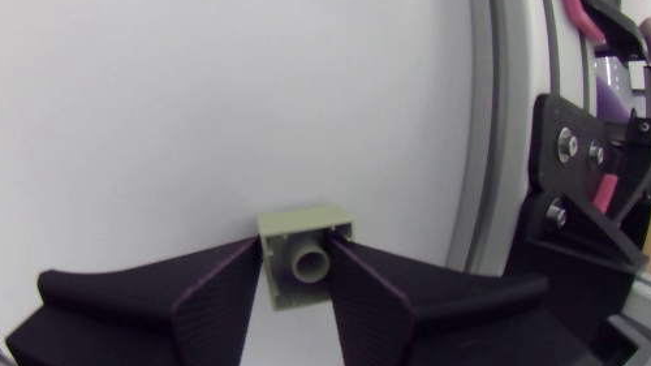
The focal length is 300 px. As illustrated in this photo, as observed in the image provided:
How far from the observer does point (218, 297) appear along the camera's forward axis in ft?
0.197

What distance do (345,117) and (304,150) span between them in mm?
21

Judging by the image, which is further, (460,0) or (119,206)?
(460,0)

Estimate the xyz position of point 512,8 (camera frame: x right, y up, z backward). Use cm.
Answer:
(8.6, 7.4, -9.4)

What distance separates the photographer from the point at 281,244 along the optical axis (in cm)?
9.7

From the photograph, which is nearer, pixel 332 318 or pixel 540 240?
pixel 540 240

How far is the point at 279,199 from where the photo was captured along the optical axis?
114 millimetres

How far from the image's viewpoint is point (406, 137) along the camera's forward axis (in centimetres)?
12.3

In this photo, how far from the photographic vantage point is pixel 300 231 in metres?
0.093

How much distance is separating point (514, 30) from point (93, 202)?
0.632 ft

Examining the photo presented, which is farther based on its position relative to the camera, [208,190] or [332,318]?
[332,318]

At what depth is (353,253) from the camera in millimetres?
80

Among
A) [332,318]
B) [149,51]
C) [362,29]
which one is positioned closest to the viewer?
[149,51]

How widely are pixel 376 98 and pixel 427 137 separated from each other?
3.0cm

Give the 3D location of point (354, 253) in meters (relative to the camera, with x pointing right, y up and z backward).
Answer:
(0.008, -0.019, -0.080)

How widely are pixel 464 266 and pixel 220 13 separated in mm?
155

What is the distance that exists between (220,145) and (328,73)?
0.050 meters

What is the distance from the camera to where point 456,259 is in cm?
13.7

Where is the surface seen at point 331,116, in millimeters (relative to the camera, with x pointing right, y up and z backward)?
(3, 26, -113)

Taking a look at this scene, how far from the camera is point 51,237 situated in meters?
0.089

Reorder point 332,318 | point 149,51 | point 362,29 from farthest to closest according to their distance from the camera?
point 332,318, point 362,29, point 149,51

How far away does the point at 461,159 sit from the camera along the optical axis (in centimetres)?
13.4

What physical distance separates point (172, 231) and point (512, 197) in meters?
0.137
